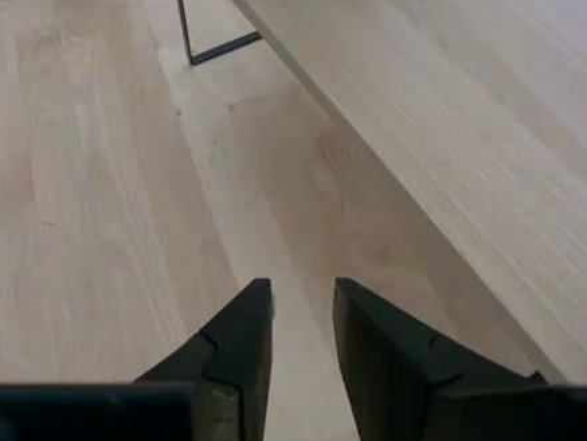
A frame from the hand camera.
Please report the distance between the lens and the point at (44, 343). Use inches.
11.9 inches.

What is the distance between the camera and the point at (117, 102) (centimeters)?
41.4 centimeters.

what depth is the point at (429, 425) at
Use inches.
2.4 inches.

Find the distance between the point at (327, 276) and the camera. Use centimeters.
34.1 centimeters.

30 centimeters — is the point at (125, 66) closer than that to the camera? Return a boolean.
False

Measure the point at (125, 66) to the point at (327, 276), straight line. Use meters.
0.301 meters.

